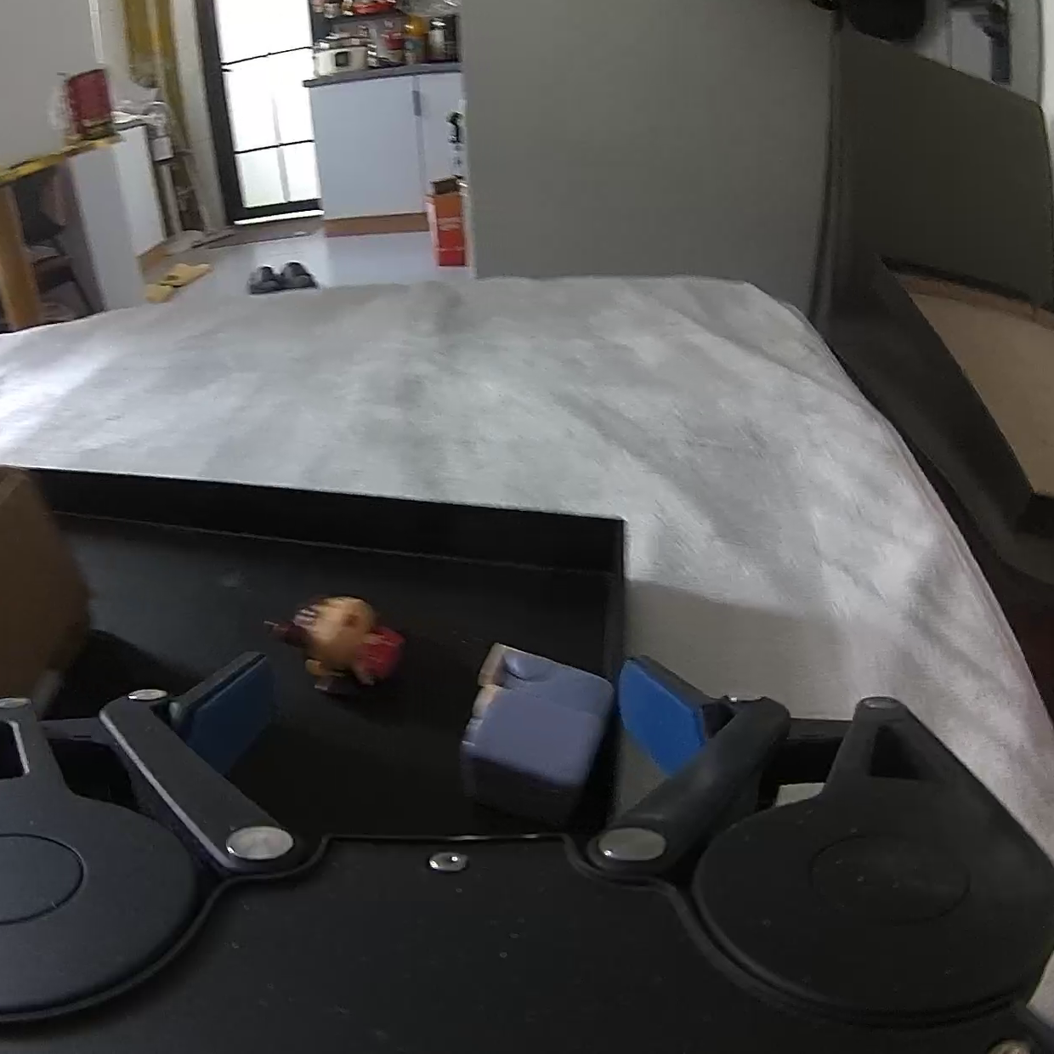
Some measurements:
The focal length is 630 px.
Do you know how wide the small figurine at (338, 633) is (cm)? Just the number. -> 3.7
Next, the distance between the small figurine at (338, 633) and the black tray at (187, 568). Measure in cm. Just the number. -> 12.7
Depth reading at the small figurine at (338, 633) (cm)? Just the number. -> 24.6
